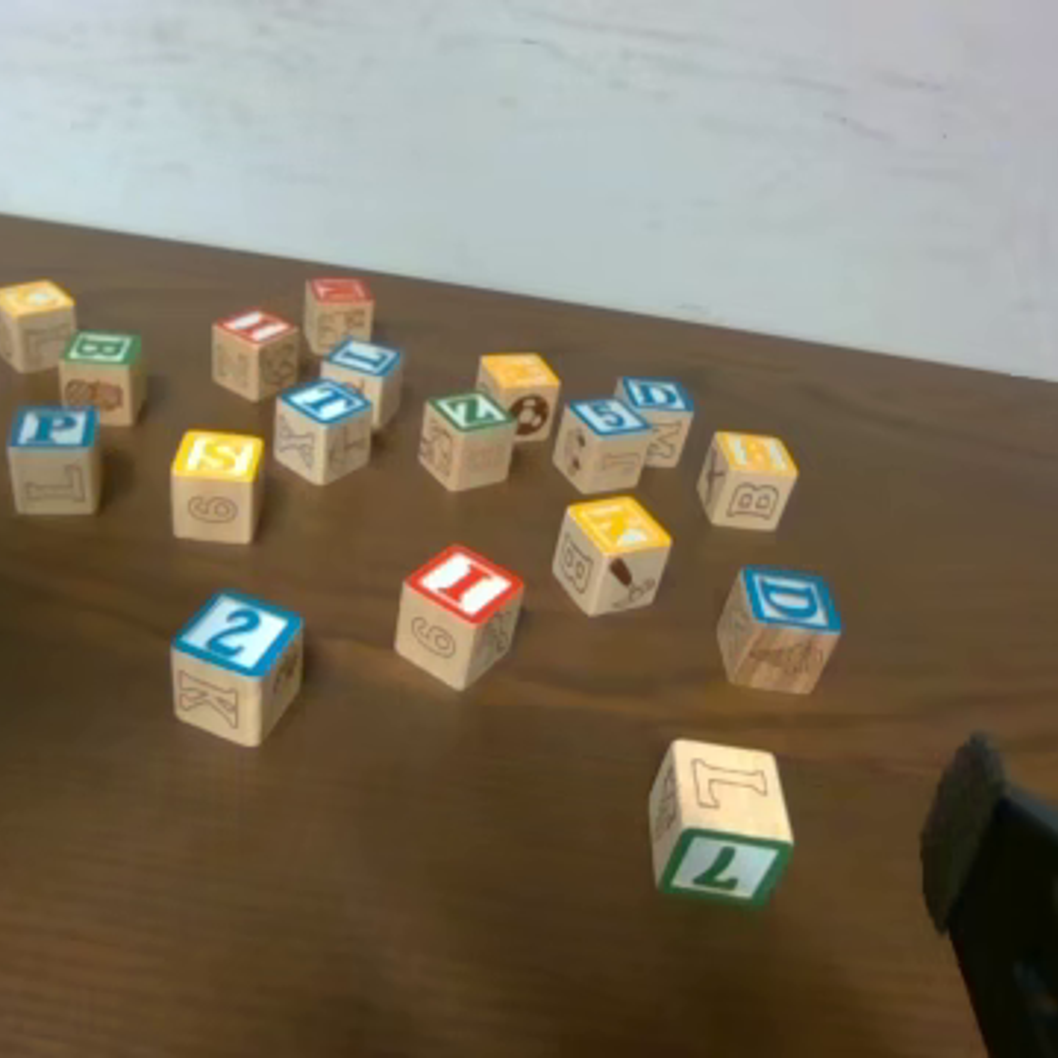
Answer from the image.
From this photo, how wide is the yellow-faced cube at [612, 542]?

approximately 4.2 centimetres

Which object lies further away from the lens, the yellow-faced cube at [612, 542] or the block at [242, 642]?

the yellow-faced cube

